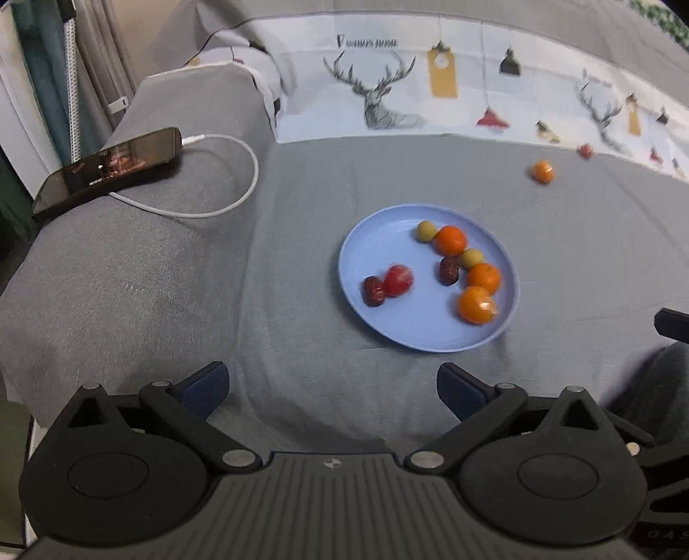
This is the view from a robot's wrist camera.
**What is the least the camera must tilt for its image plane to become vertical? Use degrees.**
54

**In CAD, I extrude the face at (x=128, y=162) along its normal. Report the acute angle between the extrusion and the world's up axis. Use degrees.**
8

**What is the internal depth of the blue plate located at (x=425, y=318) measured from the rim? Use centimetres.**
2.0

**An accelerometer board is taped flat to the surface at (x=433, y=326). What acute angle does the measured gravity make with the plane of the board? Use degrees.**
90

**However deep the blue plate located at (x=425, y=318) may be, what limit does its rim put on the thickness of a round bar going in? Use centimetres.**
18.2

